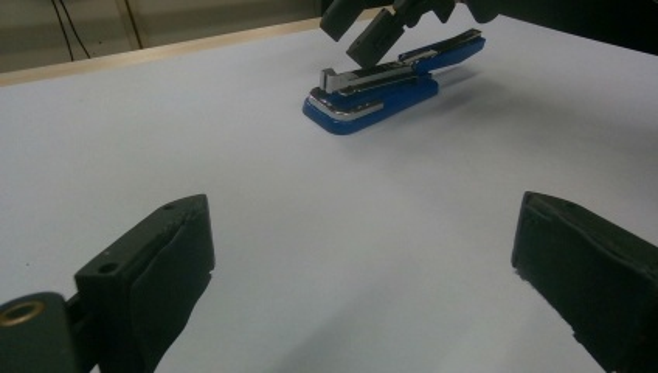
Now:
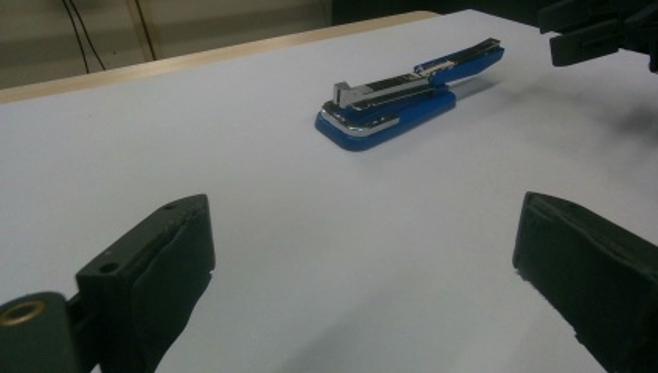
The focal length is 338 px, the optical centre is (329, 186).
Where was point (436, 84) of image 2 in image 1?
[419, 72]
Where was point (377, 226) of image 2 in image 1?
[361, 203]
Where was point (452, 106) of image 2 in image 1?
[435, 93]
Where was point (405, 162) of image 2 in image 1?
[389, 145]
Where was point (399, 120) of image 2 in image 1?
[383, 106]
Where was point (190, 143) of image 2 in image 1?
[181, 128]
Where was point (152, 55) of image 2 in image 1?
[139, 44]
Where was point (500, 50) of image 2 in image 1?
[481, 40]
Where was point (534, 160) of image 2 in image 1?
[510, 144]
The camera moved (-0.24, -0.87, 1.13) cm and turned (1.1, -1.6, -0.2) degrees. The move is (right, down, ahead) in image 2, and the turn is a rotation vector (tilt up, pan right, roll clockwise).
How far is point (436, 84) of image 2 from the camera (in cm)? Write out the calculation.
Match in image 1: (419, 72)
Lens distortion: small
With the camera's turn undone = (419, 72) rotated by (-1.1, 1.6, 0.2) degrees = (429, 79)
Disparity in x = 429 - 436 = -7 px, too small to triangulate
Depth by eye ~ 30.1 cm
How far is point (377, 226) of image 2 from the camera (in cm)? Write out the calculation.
Match in image 1: (361, 203)
Lens distortion: small
With the camera's turn undone = (361, 203) rotated by (-1.1, 1.6, 0.2) degrees = (371, 210)
Disparity in y = 210 - 226 = -16 px
Pixels from centre = 210 - 186 = 24 px
Depth = (focal length * move down - pixels from centre * move ahead) / disparity = (338 * (-0.87) - 24 * 1.13) / (-16) = (-294.06 - 27.12) / (-16) = -321.18 / (-16) = 20.1 cm
